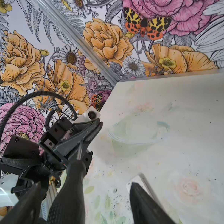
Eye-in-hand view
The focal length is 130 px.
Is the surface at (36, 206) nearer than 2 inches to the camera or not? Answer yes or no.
no
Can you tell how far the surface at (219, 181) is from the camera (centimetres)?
Looks like 31.1 centimetres.
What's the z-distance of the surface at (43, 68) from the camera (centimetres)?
Depth: 60.0 centimetres.
